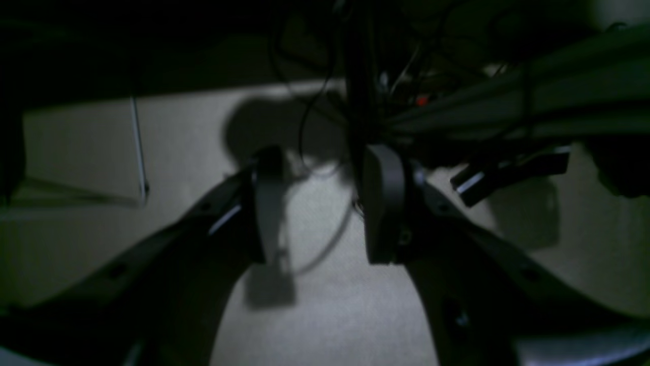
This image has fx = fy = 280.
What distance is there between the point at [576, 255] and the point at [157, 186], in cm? 43.2 cm
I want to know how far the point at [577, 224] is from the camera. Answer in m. 0.275 m
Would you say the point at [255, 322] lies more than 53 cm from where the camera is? No
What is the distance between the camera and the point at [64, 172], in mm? 274 mm
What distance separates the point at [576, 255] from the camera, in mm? 279 mm
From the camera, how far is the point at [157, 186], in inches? 10.9 in
